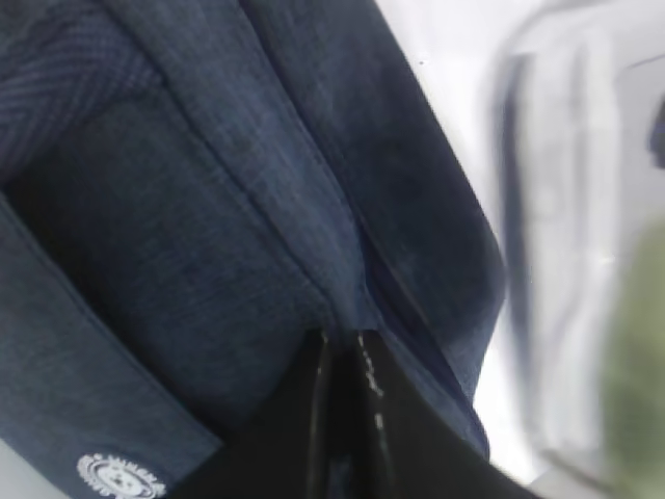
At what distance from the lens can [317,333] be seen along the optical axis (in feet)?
0.37

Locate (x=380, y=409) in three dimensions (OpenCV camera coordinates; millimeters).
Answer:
(8, 29, 83)

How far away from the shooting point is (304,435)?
0.07m

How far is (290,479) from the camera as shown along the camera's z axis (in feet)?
0.21

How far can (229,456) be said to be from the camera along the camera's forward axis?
0.07 metres

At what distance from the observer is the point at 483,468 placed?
0.220ft

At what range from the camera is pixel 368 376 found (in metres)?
0.09

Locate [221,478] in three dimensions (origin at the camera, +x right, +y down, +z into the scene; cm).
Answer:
(-1.4, 3.1, 6.5)

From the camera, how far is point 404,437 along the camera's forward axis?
7.5 cm

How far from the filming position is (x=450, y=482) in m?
0.06

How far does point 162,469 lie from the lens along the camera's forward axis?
0.473ft

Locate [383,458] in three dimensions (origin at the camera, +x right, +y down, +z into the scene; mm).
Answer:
(7, 31, 70)
